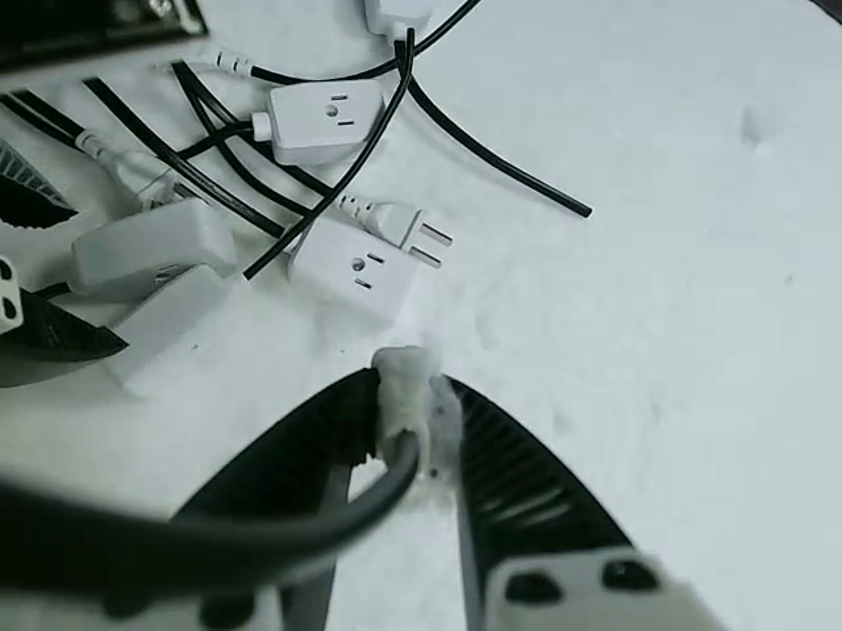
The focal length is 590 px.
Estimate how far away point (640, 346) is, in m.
0.28
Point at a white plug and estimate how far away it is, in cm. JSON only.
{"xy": [317, 124], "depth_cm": 24.1}
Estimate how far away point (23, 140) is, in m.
0.23
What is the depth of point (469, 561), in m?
0.09
